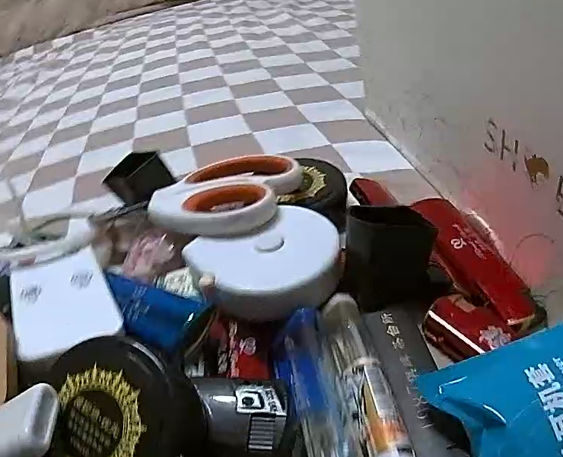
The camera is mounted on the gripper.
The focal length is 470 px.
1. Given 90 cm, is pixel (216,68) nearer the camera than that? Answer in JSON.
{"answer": true}
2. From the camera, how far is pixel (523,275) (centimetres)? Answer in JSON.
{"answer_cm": 16.2}
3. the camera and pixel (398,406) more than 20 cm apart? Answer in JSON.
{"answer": false}
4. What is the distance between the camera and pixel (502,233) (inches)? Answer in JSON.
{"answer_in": 6.8}
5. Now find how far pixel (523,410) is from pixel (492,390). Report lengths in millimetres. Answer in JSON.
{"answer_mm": 10}
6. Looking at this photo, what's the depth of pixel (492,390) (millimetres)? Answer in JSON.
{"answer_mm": 108}
